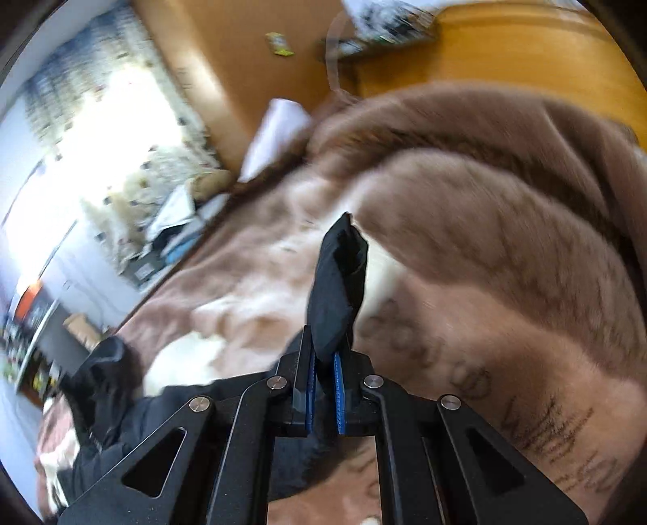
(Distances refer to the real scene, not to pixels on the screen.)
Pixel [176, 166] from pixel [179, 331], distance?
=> 113.5 cm.
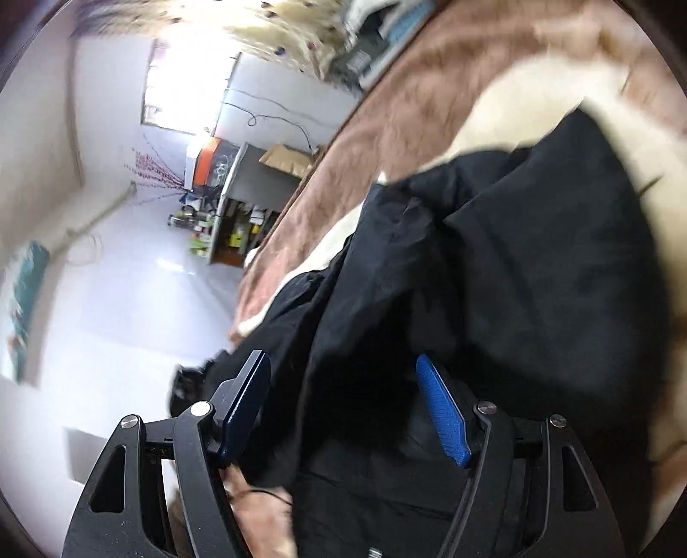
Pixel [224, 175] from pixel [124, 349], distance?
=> 121.5 cm.
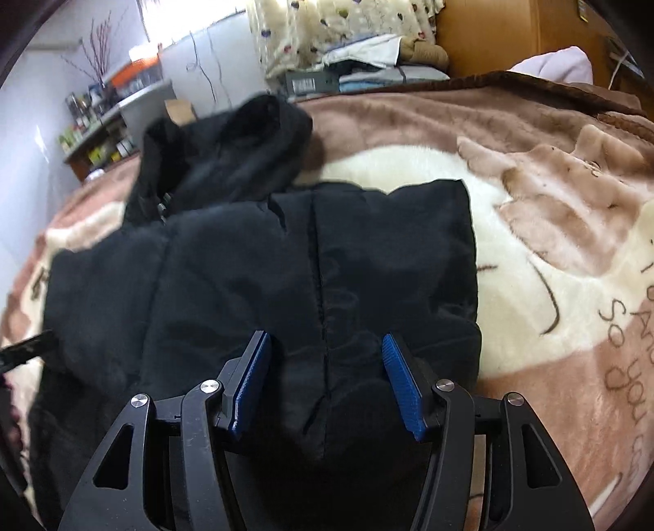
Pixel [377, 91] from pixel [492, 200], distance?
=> 39.8 cm.
